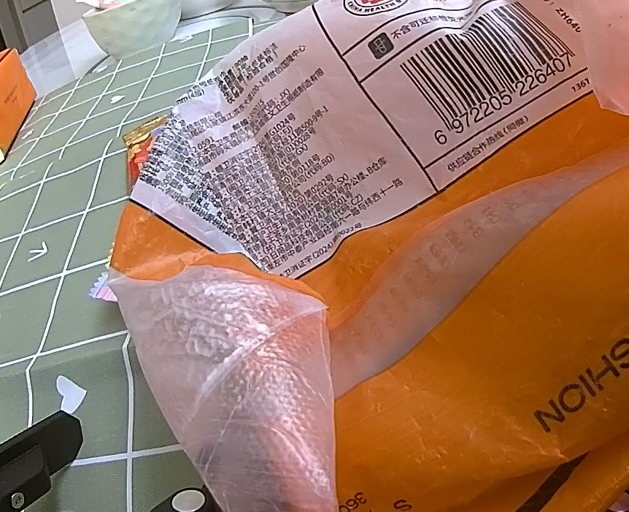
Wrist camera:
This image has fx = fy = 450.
[request] Which is nearer to us in this shot, the point at (296, 502) or the point at (270, 162)?
[reply] point at (296, 502)
[request] I want to know how far the point at (173, 309) is from the camera. (in mm) Number only.
[reply] 82
[request] Can you tell how far the point at (261, 505) is from the camera (mm)? Number only.
[reply] 64
[request] What's the camera's distance to the point at (157, 80) (mm)? Number only.
[reply] 351
[request] For this image, determine the depth of the point at (155, 253). (in mm) Number only.
[reply] 92
